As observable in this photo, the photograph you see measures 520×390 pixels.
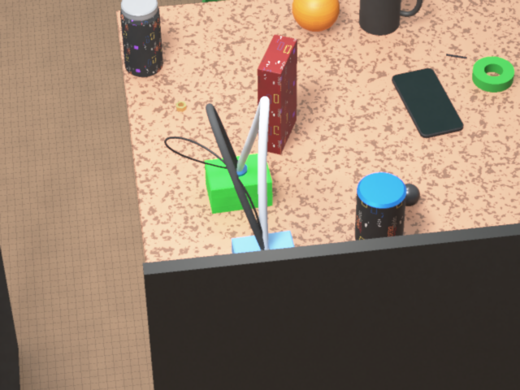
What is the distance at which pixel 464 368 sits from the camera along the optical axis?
235.9 cm

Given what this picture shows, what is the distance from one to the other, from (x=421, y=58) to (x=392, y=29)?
8.2 cm

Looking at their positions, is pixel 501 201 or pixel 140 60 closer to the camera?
pixel 501 201

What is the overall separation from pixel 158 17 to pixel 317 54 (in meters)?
0.290

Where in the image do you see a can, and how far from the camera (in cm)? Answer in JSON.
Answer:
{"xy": [379, 206], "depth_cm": 248.3}

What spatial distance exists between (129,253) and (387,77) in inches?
44.40

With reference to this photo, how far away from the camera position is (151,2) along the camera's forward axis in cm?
276.3

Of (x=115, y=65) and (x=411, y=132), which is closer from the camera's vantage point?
(x=411, y=132)

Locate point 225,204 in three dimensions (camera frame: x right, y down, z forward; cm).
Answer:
(-5.3, 1.4, 261.0)

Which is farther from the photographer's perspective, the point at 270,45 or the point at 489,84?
the point at 489,84

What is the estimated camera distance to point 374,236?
2529mm

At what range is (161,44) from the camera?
281.9cm

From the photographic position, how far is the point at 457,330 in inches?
90.36

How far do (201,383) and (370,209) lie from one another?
1.273ft

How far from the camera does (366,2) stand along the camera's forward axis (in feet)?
9.429

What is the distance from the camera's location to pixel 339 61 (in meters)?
2.868

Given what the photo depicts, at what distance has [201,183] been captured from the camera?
2670 mm

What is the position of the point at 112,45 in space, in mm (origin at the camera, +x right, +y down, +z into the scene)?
(-375, -379, 4282)
